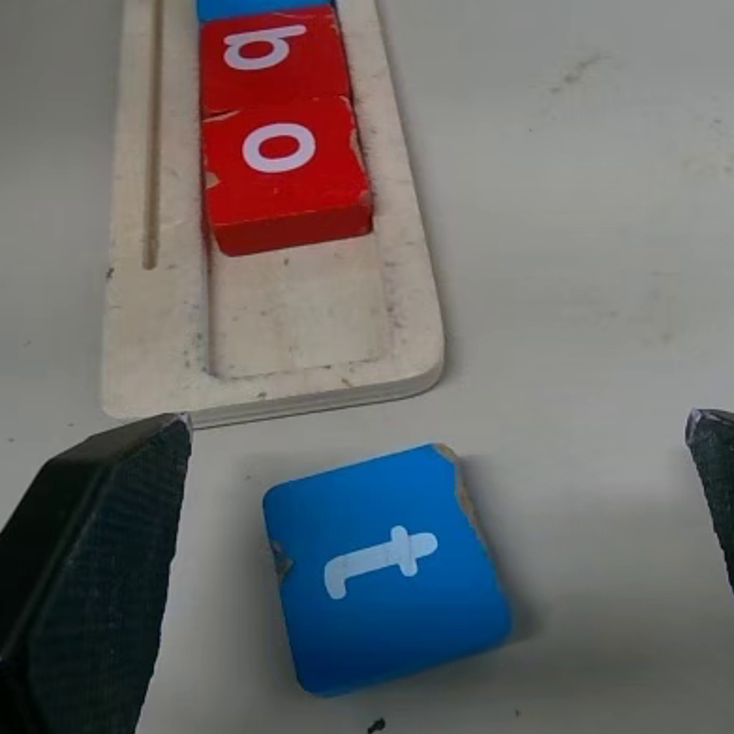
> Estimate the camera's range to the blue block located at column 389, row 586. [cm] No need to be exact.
The camera is 11 cm from the blue block located at column 389, row 586.
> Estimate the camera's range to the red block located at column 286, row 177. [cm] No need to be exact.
The camera is 14 cm from the red block located at column 286, row 177.
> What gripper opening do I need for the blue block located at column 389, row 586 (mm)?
It's about 30 mm across.
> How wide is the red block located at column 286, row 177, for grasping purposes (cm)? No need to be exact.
3 cm, roughly.
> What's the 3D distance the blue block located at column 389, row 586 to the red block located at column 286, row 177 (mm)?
Approximately 80 mm.
